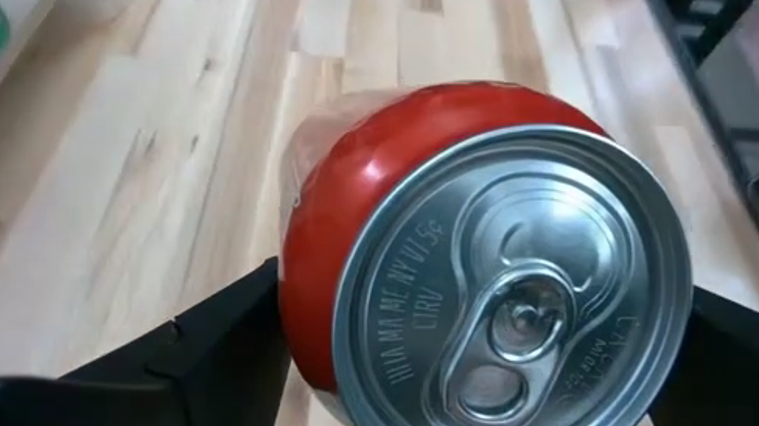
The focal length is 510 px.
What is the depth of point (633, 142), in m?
0.417
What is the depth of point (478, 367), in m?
0.073
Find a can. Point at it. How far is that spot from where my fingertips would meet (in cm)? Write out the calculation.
Where the fingertips would meet: at (455, 279), depth ≈ 11.0 cm
Can: at (486, 268), depth ≈ 7.1 cm
Forward = object depth - fingertip depth = 7.1 - 11.0 = -3.9 cm
Right of the fingertips ≈ 0.1 cm
Down from the fingertips ≈ -0.8 cm
Straight-line distance = sqrt(forward^2 + right^2 + down^2) = sqrt((-3.9)^2 + 0.1^2 + (-0.8)^2) = 4.0 cm
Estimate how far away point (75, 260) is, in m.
0.270
